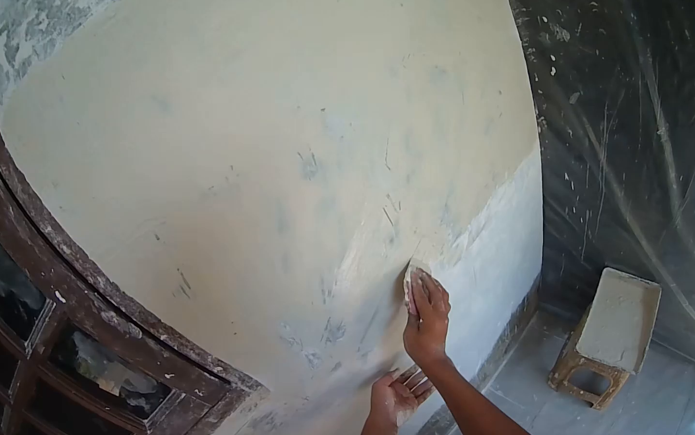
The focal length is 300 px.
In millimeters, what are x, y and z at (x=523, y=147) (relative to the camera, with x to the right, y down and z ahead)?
(449, -187, 654)

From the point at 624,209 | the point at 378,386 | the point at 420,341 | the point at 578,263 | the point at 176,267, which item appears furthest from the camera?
the point at 578,263

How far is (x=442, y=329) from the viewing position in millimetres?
432

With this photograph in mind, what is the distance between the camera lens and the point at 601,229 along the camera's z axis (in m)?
0.726

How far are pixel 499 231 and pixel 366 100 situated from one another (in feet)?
1.703

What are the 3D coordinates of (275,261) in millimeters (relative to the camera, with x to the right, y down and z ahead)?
(-86, 52, 345)

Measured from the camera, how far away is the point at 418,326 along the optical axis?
44.1cm

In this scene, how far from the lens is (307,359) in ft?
1.359

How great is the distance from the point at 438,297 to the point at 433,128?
0.272 meters

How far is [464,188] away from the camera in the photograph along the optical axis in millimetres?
537

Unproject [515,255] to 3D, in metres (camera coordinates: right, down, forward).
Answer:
(0.517, 0.115, 0.807)

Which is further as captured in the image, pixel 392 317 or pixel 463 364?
pixel 463 364

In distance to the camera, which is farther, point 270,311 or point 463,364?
point 463,364

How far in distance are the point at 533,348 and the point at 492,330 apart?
58.2cm

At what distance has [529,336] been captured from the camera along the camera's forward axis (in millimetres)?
1217

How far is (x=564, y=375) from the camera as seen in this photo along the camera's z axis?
841mm

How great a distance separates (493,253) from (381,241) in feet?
1.359

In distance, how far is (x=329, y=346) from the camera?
0.434 meters

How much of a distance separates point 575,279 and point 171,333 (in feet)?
4.443

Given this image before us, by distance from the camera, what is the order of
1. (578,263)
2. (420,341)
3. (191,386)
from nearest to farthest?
1. (191,386)
2. (420,341)
3. (578,263)

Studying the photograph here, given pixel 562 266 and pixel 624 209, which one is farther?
pixel 562 266

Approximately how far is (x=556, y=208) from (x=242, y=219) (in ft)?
3.194

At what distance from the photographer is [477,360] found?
897 mm
